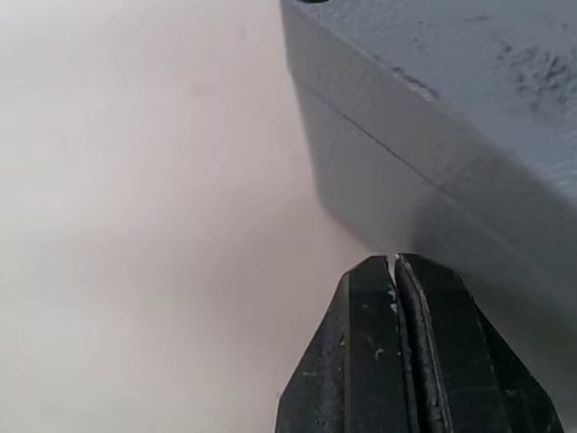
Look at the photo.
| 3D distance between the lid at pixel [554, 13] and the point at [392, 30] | 2.1 cm |
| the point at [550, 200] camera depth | 6.1 cm |
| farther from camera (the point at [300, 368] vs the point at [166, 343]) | the point at [166, 343] |
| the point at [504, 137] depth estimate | 6.2 cm |
